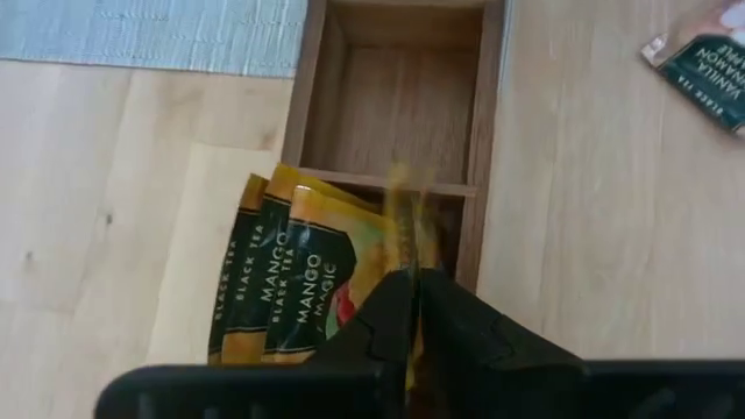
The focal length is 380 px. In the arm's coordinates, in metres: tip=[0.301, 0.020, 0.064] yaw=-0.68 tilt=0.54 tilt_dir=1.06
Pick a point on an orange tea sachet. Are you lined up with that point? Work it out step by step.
Orange tea sachet: at (403, 215)
Going straight down, the gripper lands at: (411, 279)
Error right in the image ≈ -0.002 m
Error up in the image ≈ 0.022 m
Image right, in the arm's axes = (cos(yaw), sin(yaw)) = (cos(-0.68), sin(-0.68)) = (0.778, -0.629)
Image up, in the arm's axes = (-sin(yaw), cos(yaw)) = (0.629, 0.778)
Move = error right × image right + error up × image up = -0.002 × (0.778, -0.629) + 0.022 × (0.629, 0.778) = (0.012, 0.018) m
New position = tip + move = (0.301, 0.020) + (0.012, 0.018) = (0.313, 0.038) m
Distance to move = √(0.012² + 0.018²) = 0.022 m
Lined up (within 0.02 m)? 0.022 ≥ 0.02, so no
